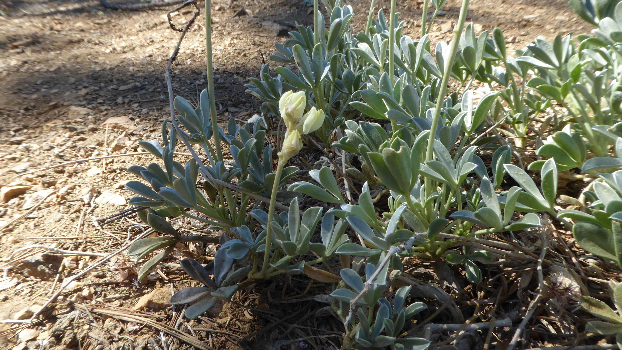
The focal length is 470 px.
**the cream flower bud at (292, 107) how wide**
Approx. 0.5 inches.

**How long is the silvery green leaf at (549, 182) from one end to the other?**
Approx. 1.1 inches.

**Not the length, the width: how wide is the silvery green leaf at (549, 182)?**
Approx. 0.3 inches.

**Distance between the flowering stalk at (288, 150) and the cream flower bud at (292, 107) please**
Approx. 0.8 inches.

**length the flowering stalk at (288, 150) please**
Approx. 3.6 inches.

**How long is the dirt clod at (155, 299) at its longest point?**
Approx. 1.0 inches.

